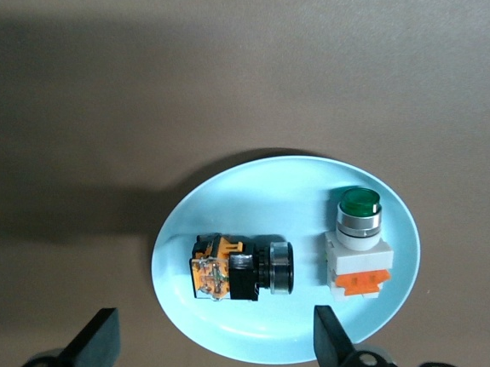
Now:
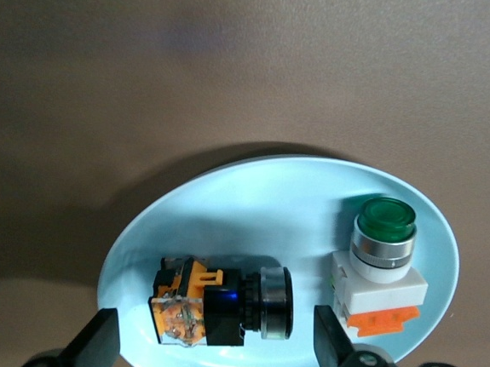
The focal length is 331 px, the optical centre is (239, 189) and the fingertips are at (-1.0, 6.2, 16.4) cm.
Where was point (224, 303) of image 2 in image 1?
[243, 265]
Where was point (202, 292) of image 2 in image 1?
[227, 257]
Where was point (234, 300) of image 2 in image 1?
[251, 262]
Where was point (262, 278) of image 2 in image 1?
[271, 249]
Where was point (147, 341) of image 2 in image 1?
[181, 301]
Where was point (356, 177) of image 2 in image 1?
[338, 173]
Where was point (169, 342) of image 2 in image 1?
[202, 297]
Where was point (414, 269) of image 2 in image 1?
[384, 241]
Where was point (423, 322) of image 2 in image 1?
[396, 287]
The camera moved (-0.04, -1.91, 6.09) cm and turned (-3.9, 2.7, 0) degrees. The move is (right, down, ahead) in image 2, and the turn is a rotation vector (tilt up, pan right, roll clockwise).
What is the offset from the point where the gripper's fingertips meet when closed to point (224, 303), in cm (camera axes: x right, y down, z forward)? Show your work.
Match in image 1: (243, 265)
Lens distortion: small
Without the rotation = (243, 265) rotated by (3.9, -2.7, 0) degrees = (227, 242)
Parallax in y = 242 − 303 = -61 px
Pixels from centre = 242 − 189 = 53 px
Depth = (focal length × move down − pixels from centre × move ahead) ÷ parallax = (331 × (-1.91) − 53 × 6.09) ÷ (-61) = (-632.21 − 322.77) ÷ (-61) = -954.98 ÷ (-61) = 15.7 cm
Right of the camera = (x − centre x) × depth ÷ focal length = (224 − 239) × 15.7 ÷ 331 = -0.7 cm
Down from the camera = (y − centre y) × depth ÷ focal length = (303 − 189) × 15.7 ÷ 331 = 5.4 cm
From the fingertips = (right, down, depth) − fingertips = (-0.7, 5.4, 15.7) − (-1.0, 6.2, 16.4) = (0.3, -0.8, -0.7) cm
Between the fingers? yes
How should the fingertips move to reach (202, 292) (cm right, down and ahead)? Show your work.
Match in image 1: (227, 257)
Lens distortion: small
Without the rotation = (227, 257) rotated by (3.9, -2.7, 0) degrees = (212, 234)
Parallax in y = 234 − 292 = -58 px
Pixels from centre = 234 − 189 = 45 px
Depth = (focal length × move down − pixels from centre × move ahead) ÷ parallax = (331 × (-1.91) − 45 × 6.09) ÷ (-58) = (-632.21 − 274.05) ÷ (-58) = -906.26 ÷ (-58) = 15.6 cm
Right of the camera = (x − centre x) × depth ÷ focal length = (202 − 239) × 15.6 ÷ 331 = -1.7 cm
Down from the camera = (y − centre y) × depth ÷ focal length = (292 − 189) × 15.6 ÷ 331 = 4.9 cm
From the fingertips = (right, down, depth) − fingertips = (-1.7, 4.9, 15.6) − (-1.0, 6.2, 16.4) = (-0.7, -1.3, -0.8) cm
Between the fingers? maybe
